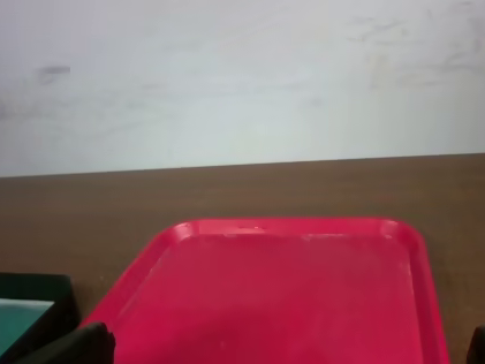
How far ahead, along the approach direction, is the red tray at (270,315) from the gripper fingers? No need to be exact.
~19 cm
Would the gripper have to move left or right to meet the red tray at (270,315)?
left
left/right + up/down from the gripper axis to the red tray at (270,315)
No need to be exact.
2 cm to the left / 16 cm down
